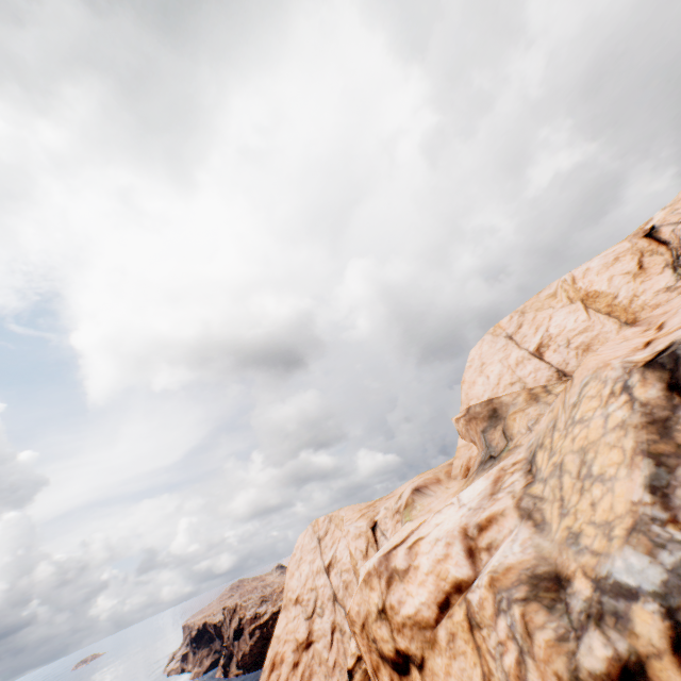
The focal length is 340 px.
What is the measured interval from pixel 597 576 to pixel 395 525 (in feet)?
93.8

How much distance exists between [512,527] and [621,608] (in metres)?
4.86

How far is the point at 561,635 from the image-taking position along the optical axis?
9.45m

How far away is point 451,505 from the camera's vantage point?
16219mm

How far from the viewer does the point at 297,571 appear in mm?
49812

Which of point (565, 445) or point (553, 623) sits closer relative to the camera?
point (553, 623)

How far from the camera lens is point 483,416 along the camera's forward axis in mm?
33625

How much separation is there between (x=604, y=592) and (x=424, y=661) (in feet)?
28.8

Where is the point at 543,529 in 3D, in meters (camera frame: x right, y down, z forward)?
(7.10, 6.62, 11.93)

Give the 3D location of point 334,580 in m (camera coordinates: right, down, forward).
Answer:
(-0.76, 31.12, 44.16)

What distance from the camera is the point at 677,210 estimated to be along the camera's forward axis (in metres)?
24.3

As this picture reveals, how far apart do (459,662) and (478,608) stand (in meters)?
2.41

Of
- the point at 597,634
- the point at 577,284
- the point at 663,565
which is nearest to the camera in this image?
the point at 663,565

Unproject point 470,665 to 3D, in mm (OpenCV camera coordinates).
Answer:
(4585, 11434, 11977)

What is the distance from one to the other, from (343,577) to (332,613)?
14.6ft

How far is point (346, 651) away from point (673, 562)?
43865 mm

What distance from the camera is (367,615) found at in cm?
1648

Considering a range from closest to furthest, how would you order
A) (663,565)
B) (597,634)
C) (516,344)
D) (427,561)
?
(663,565)
(597,634)
(427,561)
(516,344)

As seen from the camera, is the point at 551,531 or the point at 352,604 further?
the point at 352,604

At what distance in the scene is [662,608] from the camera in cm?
765

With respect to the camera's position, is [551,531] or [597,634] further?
[551,531]

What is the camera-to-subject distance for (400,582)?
15.4 m

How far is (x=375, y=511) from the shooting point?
42125 millimetres
